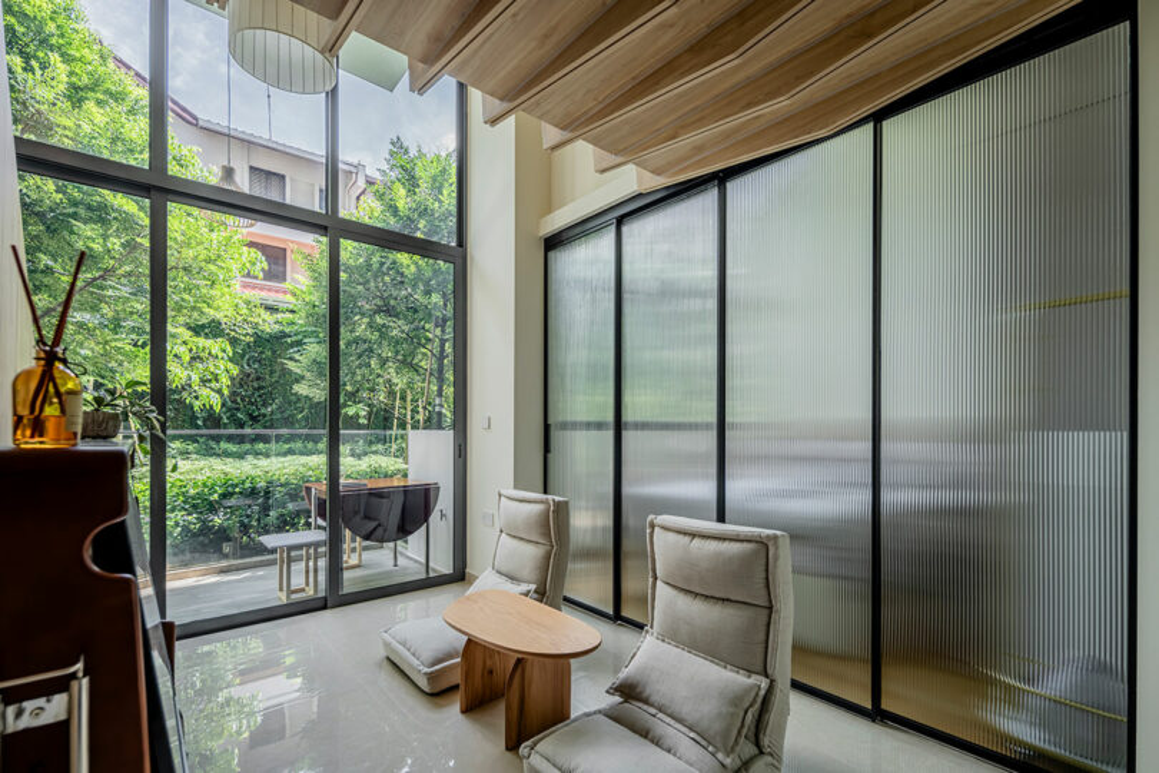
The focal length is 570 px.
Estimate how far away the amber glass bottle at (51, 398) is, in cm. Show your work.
Opposite edges: (47, 348), (47, 447)
Actual size ≈ 17.3 cm
Size in the image = 447 - 348 = 99 px
Depth = focal length * actual size / size in the image = 570 * 17.3 / 99 = 99.6 cm
